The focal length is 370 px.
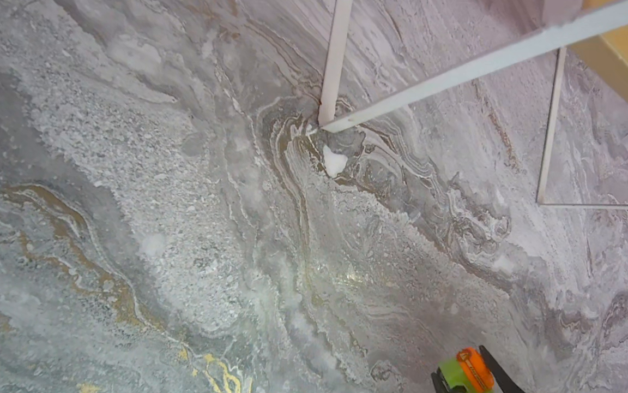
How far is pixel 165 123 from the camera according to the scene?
0.209 meters

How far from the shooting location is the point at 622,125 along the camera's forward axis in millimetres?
499

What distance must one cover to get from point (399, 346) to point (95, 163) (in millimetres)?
244

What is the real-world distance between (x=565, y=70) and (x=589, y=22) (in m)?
0.379

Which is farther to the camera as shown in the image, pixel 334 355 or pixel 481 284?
pixel 481 284

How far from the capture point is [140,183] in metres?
0.202

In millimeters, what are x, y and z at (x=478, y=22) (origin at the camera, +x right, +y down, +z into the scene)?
(152, -148, 343)

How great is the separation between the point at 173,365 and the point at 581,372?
0.516 metres

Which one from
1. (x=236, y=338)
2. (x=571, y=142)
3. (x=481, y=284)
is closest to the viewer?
(x=236, y=338)

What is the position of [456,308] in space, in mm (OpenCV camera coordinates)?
(133, 98, 328)

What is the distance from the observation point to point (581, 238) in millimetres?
446

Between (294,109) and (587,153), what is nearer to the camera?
(294,109)

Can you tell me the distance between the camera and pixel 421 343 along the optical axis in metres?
0.305

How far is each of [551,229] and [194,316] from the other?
397 millimetres

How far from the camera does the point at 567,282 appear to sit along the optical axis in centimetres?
43.0

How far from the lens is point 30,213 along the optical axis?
0.586 feet

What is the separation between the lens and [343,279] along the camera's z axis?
0.870 ft

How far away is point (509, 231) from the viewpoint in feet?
1.206

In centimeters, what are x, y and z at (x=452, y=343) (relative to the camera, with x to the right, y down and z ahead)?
(12.9, 12.8, 32.5)

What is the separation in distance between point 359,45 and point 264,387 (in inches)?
9.16

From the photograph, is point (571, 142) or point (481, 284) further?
point (571, 142)

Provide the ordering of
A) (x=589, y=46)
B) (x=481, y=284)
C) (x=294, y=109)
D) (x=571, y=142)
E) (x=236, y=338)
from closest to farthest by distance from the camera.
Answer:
(x=589, y=46) → (x=236, y=338) → (x=294, y=109) → (x=481, y=284) → (x=571, y=142)

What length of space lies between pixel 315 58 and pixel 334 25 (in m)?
0.027
